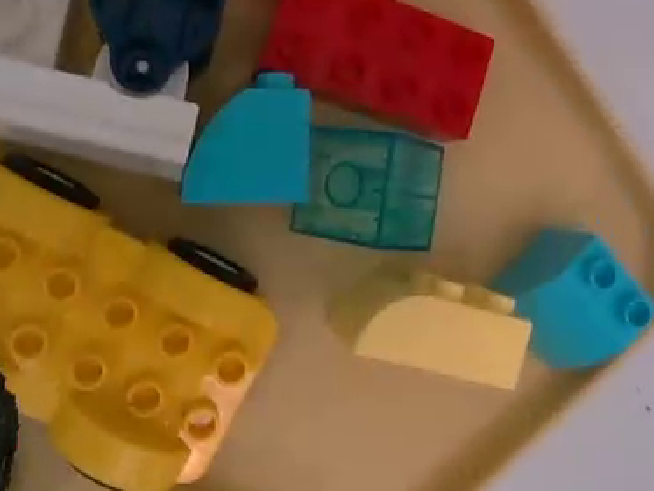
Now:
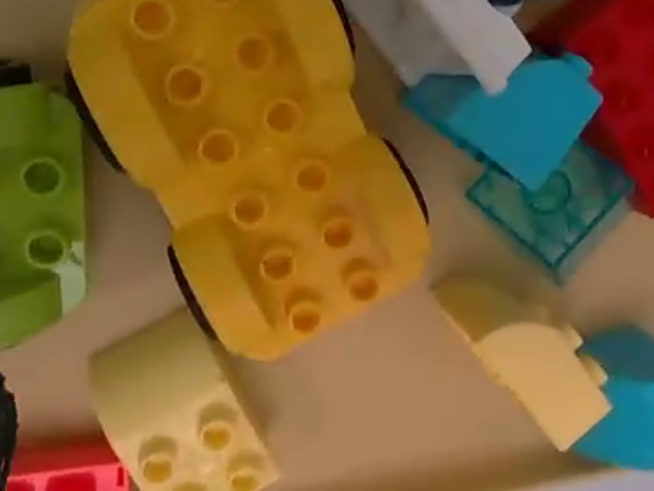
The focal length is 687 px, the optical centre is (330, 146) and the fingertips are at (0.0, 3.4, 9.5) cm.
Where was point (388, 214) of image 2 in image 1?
[204, 302]
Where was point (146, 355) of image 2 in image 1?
out of view
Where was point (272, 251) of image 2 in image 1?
[131, 391]
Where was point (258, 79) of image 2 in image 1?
[19, 271]
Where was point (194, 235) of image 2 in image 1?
[59, 421]
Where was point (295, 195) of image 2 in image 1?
[117, 337]
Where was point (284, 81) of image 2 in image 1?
[40, 259]
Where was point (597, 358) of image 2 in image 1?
[500, 289]
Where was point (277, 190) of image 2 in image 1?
[100, 342]
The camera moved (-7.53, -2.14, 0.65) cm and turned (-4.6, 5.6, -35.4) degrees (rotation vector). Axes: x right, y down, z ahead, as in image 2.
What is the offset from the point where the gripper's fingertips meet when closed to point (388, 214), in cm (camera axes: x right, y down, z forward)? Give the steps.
In image 1: (204, 302)
Lens distortion: small
Without the rotation = (204, 302) rotated by (4.6, -5.6, 35.4) degrees = (86, 128)
Disparity in x = 86 - 388 = -302 px
Pixels from centre = 86 - 330 = -244 px
Depth = (focal length * move right - pixels from centre * move ahead) / disparity = (687 * (-7.53) - (-244) * 0.65) / (-302) = (-5173.11 - (-158.6)) / (-302) = -5014.51 / (-302) = 16.6 cm
Right of the camera = (x - centre x) * depth / focal length = (388 - 330) * 16.6 / 687 = 1.4 cm
Down from the camera = (y - centre y) * depth / focal length = (214 - 146) * 16.6 / 687 = 1.6 cm
Offset = (right, down, depth) - fingertips = (1.4, 1.6, 16.6) - (0.0, 3.4, 9.5) = (1.4, -1.8, 7.1) cm
Is that point where the fingertips would close? no
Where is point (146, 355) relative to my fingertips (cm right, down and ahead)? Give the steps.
In image 1: out of view, so can't triangulate
Estimated depth: about 17.6 cm
Right of the camera = (x - centre x) * depth / focal length = (146 - 330) * 17.6 / 687 = -4.7 cm
Down from the camera = (y - centre y) * depth / focal length = (355 - 146) * 17.6 / 687 = 5.4 cm
Offset = (right, down, depth) - fingertips = (-4.7, 5.4, 17.6) - (0.0, 3.4, 9.5) = (-4.7, 2.0, 8.1) cm
Is that point where the fingertips would close? no
